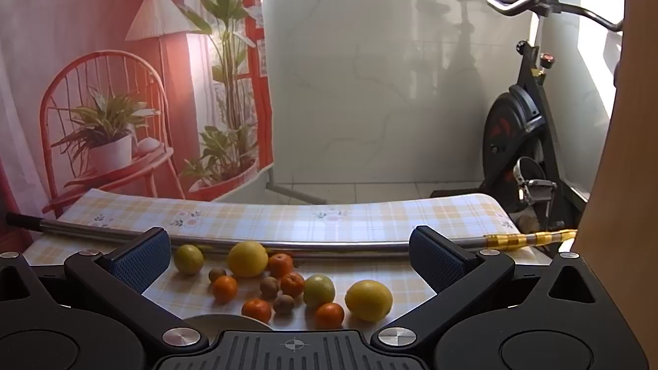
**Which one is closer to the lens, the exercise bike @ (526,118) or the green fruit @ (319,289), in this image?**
The green fruit.

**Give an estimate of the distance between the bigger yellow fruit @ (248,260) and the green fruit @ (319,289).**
~12.0 cm.

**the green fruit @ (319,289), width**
~4.2 cm.

